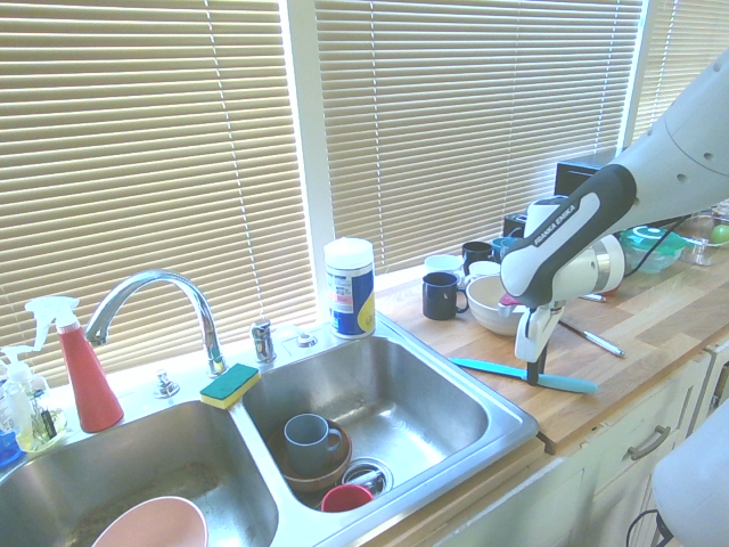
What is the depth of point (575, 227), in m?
0.543
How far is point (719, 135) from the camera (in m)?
0.411
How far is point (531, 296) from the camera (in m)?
0.631
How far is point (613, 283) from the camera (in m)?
0.651
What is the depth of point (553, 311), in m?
0.777
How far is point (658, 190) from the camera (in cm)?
47.2
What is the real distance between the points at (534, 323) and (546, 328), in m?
0.059
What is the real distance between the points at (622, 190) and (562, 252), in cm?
10.6
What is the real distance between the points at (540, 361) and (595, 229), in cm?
37.1
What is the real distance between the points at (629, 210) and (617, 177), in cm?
3.8
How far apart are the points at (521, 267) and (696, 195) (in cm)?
21.9
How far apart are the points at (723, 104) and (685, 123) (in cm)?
3.6
